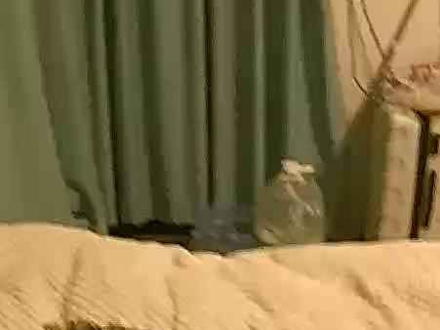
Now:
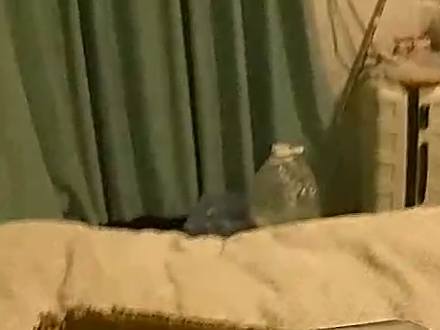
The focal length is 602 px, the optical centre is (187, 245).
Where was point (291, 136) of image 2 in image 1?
[302, 153]
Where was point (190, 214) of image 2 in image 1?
[198, 223]
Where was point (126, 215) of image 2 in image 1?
[135, 219]
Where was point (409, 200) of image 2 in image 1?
[413, 226]
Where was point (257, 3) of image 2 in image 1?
[279, 20]
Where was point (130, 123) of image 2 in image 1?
[146, 129]
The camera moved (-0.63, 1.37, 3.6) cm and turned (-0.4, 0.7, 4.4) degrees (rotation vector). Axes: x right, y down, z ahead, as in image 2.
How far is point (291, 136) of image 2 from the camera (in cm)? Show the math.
In image 1: (302, 153)
Lens distortion: small
With the camera's turn undone = (302, 153) rotated by (0.4, -0.7, -4.4) degrees = (287, 141)
Disparity in y = 141 - 136 = 5 px, too small to triangulate
Depth ≈ 230.1 cm
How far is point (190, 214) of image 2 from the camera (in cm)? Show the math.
In image 1: (198, 223)
Lens distortion: small
With the camera's turn undone = (198, 223) rotated by (0.4, -0.7, -4.4) degrees = (189, 218)
Disparity in y = 218 - 214 = 4 px, too small to triangulate
Depth ≈ 244.4 cm
